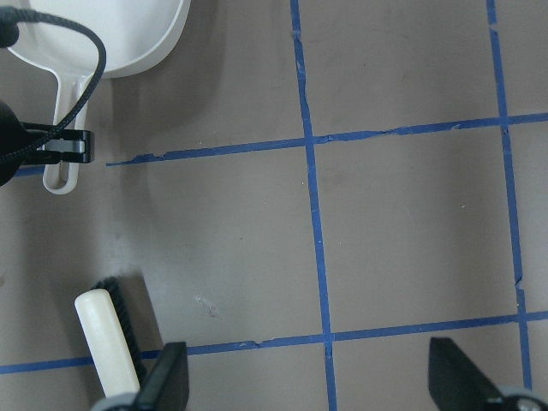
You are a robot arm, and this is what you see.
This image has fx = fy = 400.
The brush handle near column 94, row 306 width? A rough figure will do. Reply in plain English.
My estimate is 39 mm.

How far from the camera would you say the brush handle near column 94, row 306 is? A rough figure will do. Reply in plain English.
437 mm, roughly.

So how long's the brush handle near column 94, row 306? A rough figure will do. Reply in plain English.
About 118 mm.

